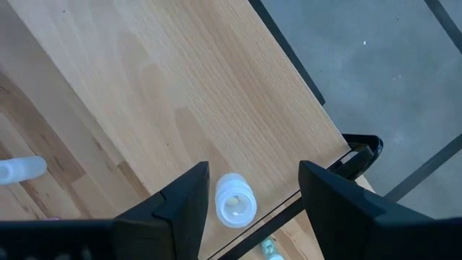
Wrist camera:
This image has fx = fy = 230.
Q1. The white bottle at pixel x=22, y=169 and the white cap at pixel x=240, y=216, which one is more close to the robot fingers?
A1. The white cap

